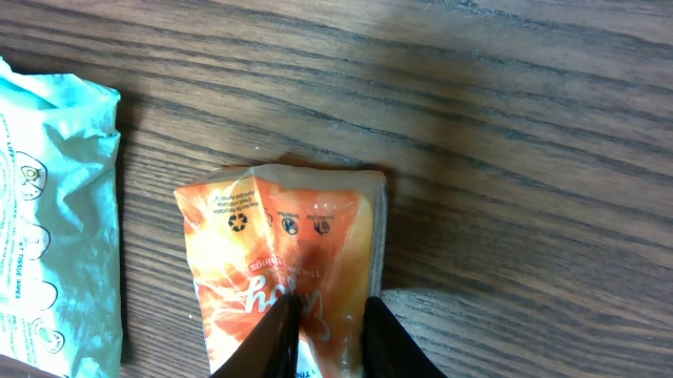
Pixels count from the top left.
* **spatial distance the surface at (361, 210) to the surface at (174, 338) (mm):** 100
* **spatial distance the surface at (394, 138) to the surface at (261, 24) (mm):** 48
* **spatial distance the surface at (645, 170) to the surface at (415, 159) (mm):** 53
